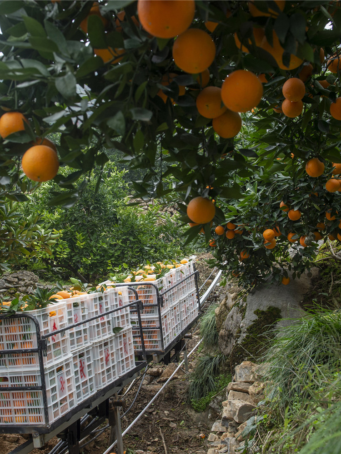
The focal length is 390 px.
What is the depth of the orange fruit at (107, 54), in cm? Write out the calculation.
Edge pixels: (93, 50), (124, 53)
Real size ≈ 7.6 cm
Size in the image = sqrt((124 - 93)^2 + (53 - 50)^2) = 31 px
Distance from the camera = focal length * real size / size in the image = 390 * 7.6 / 31 = 95.6 cm
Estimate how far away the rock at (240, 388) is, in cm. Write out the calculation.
Edge pixels: (227, 385), (249, 387)
Real size ≈ 17.7 cm
Size in the image = sqrt((249 - 227)^2 + (387 - 385)^2) = 22 px
Distance from the camera = focal length * real size / size in the image = 390 * 17.7 / 22 = 313.8 cm
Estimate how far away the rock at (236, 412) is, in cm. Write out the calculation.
Edge pixels: (223, 407), (255, 407)
Real size ≈ 23.2 cm
Size in the image = 255 - 223 = 32 px
Distance from the camera = focal length * real size / size in the image = 390 * 23.2 / 32 = 282.8 cm
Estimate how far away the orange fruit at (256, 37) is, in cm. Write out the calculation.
Edge pixels: (235, 44), (264, 34)
Real size ≈ 8.3 cm
Size in the image = sqrt((264 - 235)^2 + (44 - 34)^2) = 31 px
Distance from the camera = focal length * real size / size in the image = 390 * 8.3 / 31 = 104.4 cm
